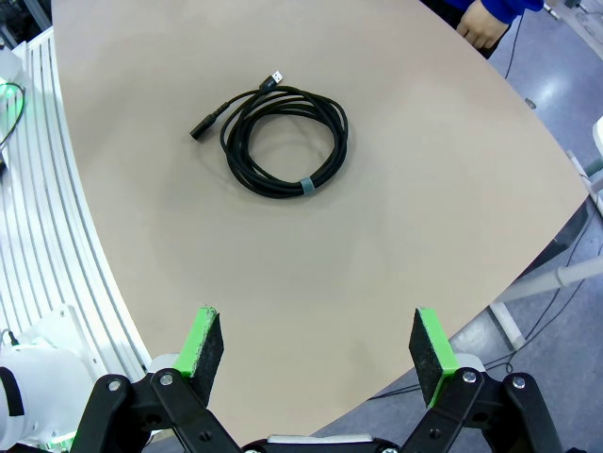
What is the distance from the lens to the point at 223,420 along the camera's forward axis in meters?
0.293

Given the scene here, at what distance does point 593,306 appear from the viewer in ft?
3.919

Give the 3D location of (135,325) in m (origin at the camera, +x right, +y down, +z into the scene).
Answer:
(-0.171, 0.093, 0.316)

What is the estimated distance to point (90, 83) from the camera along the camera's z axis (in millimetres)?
409

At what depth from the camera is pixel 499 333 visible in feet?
3.841

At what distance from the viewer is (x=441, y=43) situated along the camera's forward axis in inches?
17.42

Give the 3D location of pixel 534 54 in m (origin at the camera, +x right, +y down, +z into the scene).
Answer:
(1.523, -1.176, 1.666)

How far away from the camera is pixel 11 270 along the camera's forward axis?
0.470 meters

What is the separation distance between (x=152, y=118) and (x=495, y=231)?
0.435 m

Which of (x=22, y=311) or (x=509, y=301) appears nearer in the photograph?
(x=22, y=311)

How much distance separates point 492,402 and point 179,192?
34.9 cm

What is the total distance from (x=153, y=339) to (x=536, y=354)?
1.453 metres

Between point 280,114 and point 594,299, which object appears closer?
point 280,114

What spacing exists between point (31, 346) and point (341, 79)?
57.0 centimetres

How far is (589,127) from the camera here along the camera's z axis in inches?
59.33

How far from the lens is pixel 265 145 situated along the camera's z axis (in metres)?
0.377

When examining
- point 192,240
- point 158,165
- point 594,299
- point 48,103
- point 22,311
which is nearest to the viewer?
point 192,240

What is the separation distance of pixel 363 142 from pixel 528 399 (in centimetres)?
34.4

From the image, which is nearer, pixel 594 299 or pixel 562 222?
pixel 562 222

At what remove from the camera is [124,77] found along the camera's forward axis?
41.0cm

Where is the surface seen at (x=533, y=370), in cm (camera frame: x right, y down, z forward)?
(96.0, 56.3, 112.2)

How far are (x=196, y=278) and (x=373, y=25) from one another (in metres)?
0.434

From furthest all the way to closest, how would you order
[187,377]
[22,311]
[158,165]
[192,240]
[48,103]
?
[48,103] > [22,311] > [158,165] > [192,240] > [187,377]
